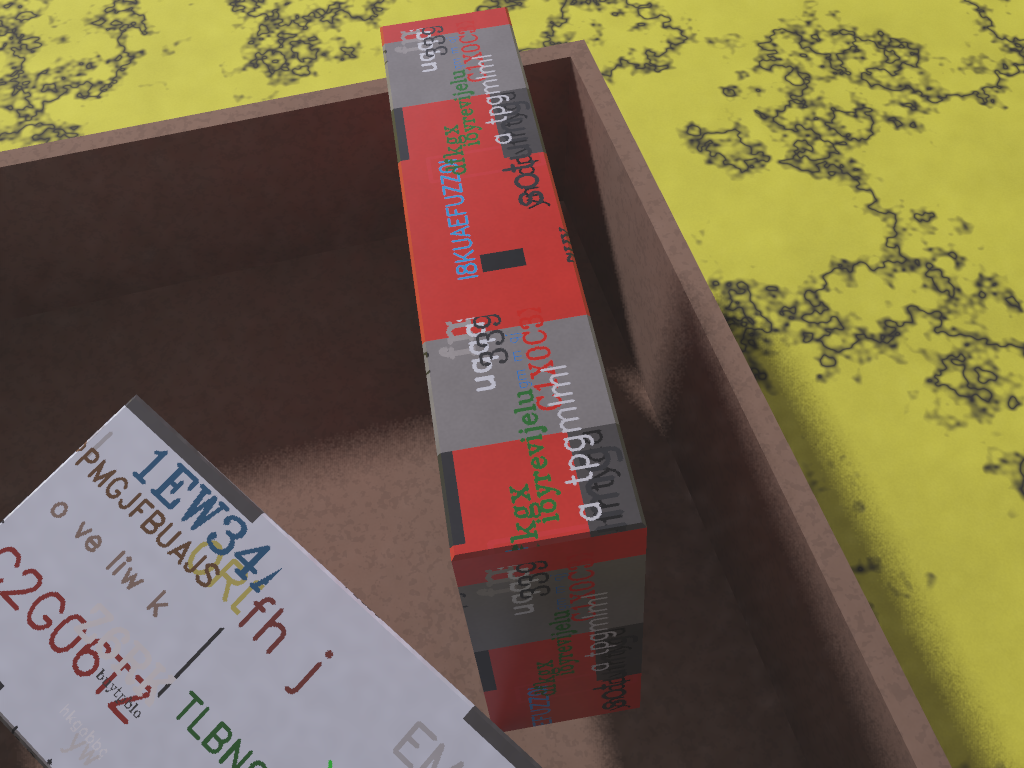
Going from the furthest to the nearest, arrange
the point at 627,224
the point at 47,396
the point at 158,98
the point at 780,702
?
the point at 158,98 → the point at 47,396 → the point at 627,224 → the point at 780,702

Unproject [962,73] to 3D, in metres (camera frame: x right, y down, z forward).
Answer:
(0.203, -0.140, 0.489)

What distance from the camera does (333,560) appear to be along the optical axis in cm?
35.2

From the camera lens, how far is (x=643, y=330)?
14.71 inches

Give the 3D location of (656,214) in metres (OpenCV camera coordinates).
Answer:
(0.045, -0.053, 0.339)

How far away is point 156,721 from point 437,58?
18.5 centimetres

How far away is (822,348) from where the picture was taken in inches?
15.86

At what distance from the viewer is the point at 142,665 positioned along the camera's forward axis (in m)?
0.22

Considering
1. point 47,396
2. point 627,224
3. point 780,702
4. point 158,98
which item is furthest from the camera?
point 158,98

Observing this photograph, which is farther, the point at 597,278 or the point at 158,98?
the point at 158,98

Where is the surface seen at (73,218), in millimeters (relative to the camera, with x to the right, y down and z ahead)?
(-153, -58, 378)

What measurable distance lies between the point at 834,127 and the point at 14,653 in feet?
1.26

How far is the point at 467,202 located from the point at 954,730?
0.700ft

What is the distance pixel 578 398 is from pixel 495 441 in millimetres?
20

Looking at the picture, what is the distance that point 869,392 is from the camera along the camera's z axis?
1.285 feet

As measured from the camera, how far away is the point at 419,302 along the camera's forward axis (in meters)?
0.24

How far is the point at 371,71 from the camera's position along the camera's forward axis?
1.613 feet

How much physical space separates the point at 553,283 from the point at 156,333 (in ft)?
0.70

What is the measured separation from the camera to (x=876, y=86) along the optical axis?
19.06 inches

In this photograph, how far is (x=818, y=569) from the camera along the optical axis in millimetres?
273

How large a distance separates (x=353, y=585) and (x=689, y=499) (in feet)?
0.38
